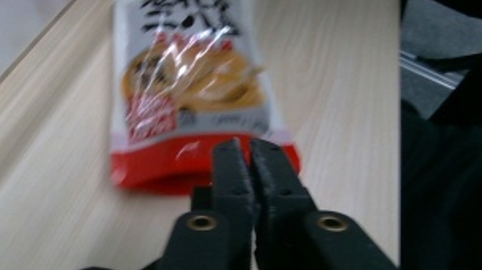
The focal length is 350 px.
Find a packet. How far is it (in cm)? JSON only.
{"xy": [194, 100], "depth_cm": 17.3}
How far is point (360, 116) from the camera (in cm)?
21.6
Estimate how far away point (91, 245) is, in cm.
14.5
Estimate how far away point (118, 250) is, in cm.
14.7
